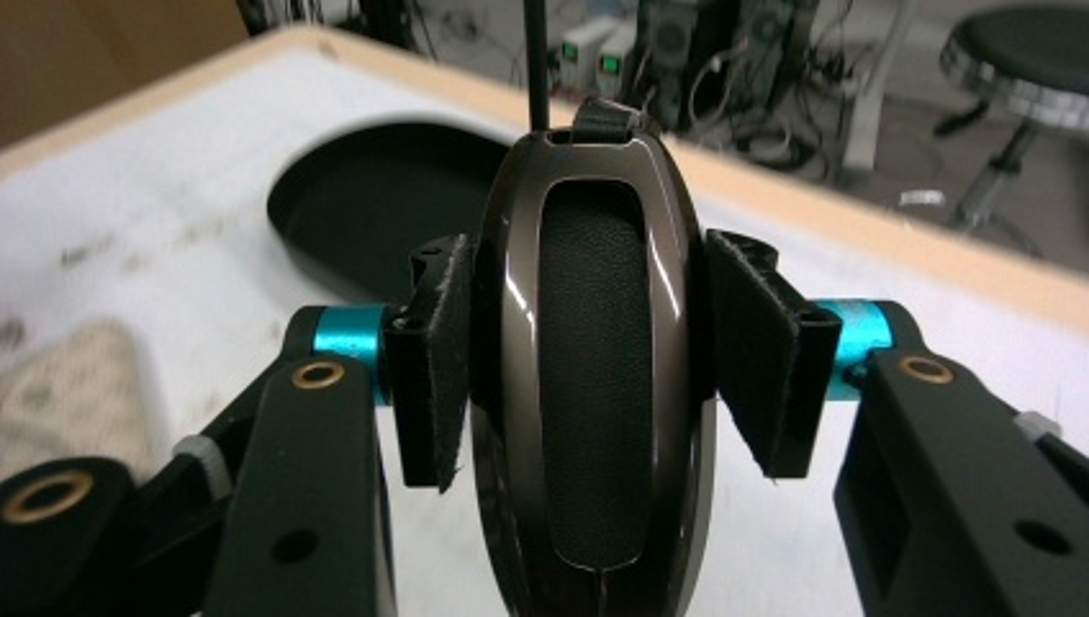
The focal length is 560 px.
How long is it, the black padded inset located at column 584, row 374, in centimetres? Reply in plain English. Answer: The span of the black padded inset located at column 584, row 374 along its longest direction is 6.5 centimetres.
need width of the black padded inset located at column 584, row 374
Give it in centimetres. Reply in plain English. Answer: To grasp the black padded inset located at column 584, row 374, the gripper must open about 1.8 centimetres.
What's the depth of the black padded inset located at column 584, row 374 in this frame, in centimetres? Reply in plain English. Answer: The black padded inset located at column 584, row 374 has a depth from the camera of 9.4 centimetres.
